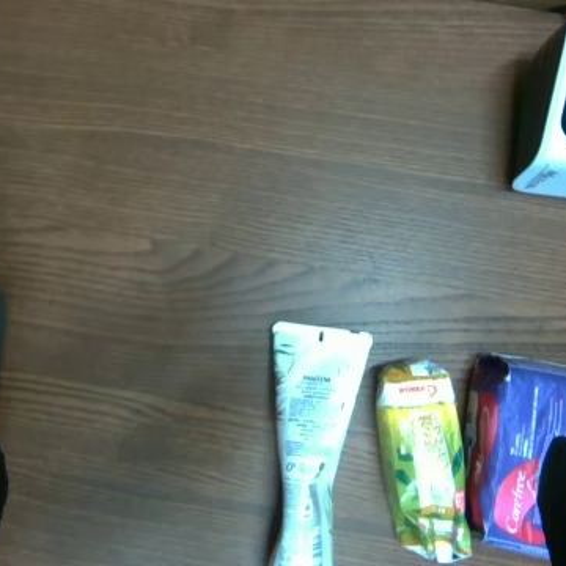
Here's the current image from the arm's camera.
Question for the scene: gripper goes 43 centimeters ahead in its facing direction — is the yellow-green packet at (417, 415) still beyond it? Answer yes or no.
No.

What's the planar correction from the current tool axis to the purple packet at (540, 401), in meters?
right by 0.190, then down by 0.154

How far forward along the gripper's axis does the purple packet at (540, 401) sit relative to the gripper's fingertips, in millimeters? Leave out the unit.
210

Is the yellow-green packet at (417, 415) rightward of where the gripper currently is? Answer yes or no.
Yes.

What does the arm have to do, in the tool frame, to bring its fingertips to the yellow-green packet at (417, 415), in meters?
right by 0.109, then down by 0.172, then forward by 0.217

